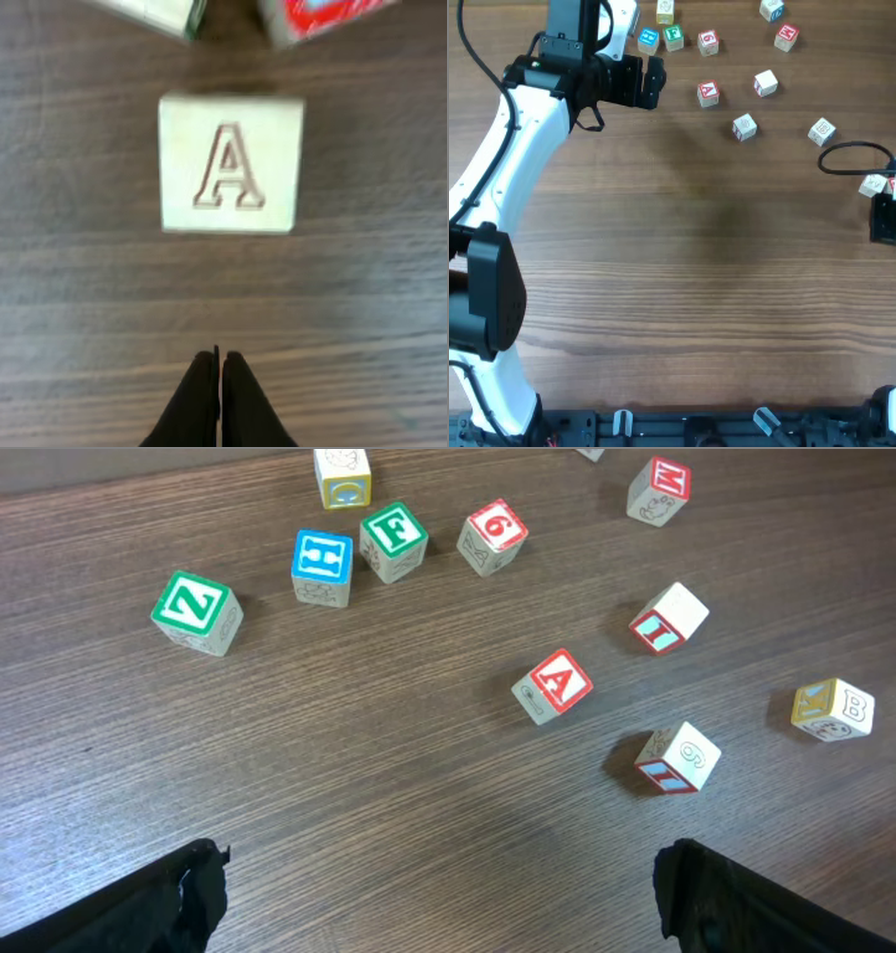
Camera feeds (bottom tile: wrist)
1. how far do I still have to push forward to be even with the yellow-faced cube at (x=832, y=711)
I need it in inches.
about 7.3 in
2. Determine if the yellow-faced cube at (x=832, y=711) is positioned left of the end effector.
no
